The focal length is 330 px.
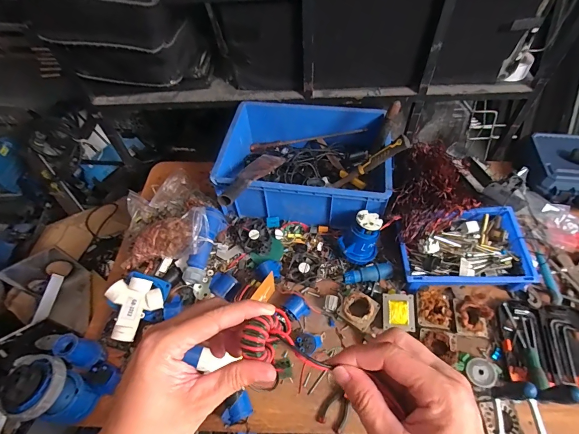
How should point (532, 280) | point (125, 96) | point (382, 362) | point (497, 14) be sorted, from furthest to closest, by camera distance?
point (125, 96) → point (497, 14) → point (532, 280) → point (382, 362)

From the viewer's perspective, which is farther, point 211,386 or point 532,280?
point 532,280

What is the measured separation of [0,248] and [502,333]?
6.058ft

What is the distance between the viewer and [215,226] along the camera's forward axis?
939 millimetres

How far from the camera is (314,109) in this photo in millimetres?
1101

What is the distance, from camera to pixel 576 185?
94.3 centimetres

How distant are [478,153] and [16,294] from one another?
6.547ft

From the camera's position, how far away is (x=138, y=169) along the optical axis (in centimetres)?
140.7

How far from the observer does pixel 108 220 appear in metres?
1.383

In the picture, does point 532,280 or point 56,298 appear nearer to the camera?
point 532,280

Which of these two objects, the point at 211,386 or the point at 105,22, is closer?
the point at 211,386

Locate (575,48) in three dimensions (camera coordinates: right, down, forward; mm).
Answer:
(1369, -803, 1543)

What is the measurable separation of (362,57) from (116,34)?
694 millimetres

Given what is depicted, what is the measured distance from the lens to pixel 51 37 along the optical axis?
892 mm

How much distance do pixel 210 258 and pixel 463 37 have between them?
0.971 meters

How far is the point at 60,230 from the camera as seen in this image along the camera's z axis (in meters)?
1.350

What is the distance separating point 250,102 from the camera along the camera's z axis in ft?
3.586

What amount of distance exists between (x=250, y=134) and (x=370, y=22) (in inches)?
20.17

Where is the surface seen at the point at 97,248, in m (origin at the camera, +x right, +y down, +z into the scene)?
(-0.777, 0.130, 1.355)

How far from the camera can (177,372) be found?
225 millimetres

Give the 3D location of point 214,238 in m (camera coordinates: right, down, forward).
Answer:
(-0.211, 0.060, 0.932)

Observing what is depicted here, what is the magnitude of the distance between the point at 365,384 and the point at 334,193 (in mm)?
668

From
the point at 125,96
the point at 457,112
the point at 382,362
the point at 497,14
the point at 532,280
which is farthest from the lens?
the point at 457,112
